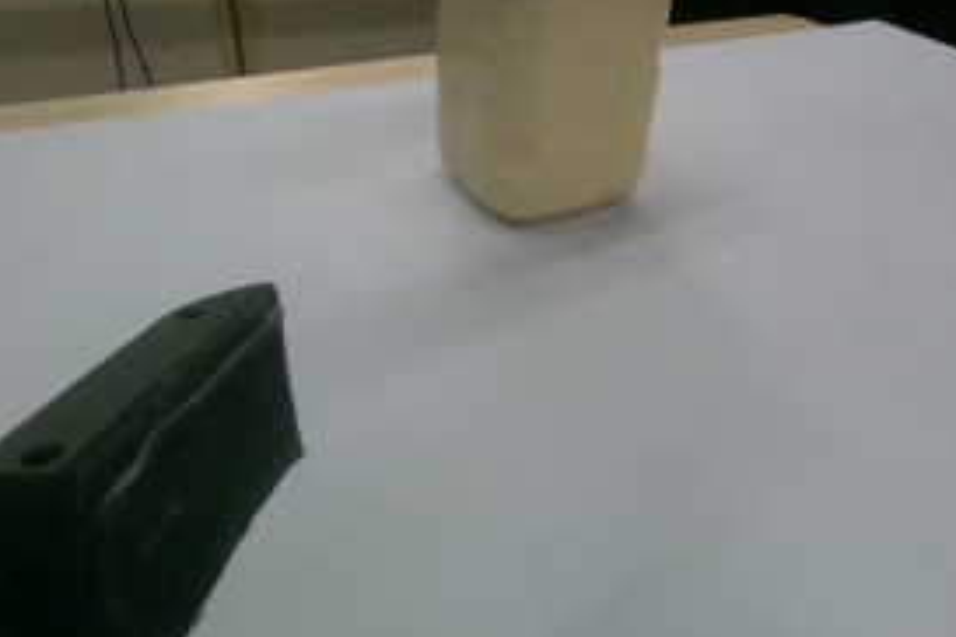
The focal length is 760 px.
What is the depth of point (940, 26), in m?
1.192
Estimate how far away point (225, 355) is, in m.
0.077
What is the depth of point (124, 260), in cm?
29.3
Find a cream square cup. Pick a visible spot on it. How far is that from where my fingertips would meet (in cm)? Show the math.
Where the fingertips would meet: pixel (633, 312), depth ~ 11.4 cm
Cream square cup: pixel (548, 43), depth ~ 29.1 cm
Forward = object depth - fingertip depth = 29.1 - 11.4 = 17.7 cm
Right of the fingertips ~ -1.7 cm
Down from the fingertips ~ -9.1 cm
Distance = sqrt(forward**2 + right**2 + down**2) = sqrt(17.7**2 + (-1.7)**2 + (-9.1)**2) = 20.0 cm
